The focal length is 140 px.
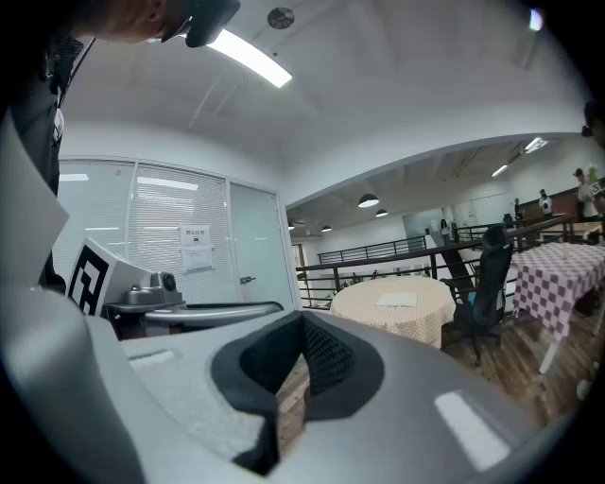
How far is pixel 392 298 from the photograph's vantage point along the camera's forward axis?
38.73 inches

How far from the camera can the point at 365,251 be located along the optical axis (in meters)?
7.926

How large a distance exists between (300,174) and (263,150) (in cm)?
87.6

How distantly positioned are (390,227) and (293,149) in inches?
272.55

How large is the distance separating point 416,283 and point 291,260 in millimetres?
1928

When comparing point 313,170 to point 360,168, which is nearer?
point 360,168

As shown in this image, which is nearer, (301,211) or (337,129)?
(337,129)

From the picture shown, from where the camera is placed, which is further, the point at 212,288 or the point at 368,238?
the point at 368,238

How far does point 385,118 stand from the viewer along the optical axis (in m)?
1.600

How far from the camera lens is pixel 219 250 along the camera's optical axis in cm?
156.9

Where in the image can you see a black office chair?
(488,274)

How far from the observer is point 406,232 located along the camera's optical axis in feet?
22.306

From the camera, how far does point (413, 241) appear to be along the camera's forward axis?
6584 millimetres

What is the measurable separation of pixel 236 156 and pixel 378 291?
265.2cm

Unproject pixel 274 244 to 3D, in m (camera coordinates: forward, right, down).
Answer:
(2.355, -0.504, 0.066)

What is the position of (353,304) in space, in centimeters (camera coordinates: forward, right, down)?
(107.4, 39.8, 53.0)

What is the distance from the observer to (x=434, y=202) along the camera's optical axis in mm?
5589

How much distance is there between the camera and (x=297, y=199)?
2.568m
